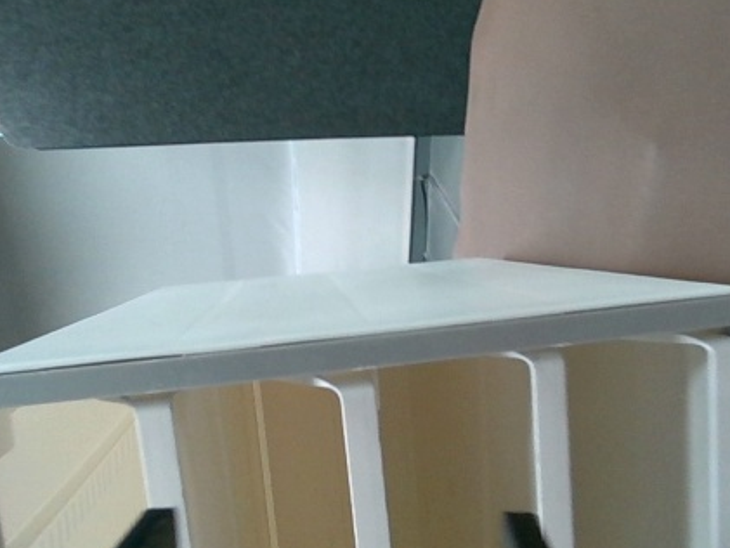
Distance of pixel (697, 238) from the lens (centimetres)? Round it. 30 centimetres.
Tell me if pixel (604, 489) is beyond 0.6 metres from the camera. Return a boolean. False
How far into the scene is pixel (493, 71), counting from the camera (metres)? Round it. 0.57 metres.
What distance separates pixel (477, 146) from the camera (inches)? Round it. 25 inches.
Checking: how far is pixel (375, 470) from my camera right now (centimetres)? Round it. 22 centimetres.
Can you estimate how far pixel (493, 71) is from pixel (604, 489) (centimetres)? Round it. 40 centimetres.
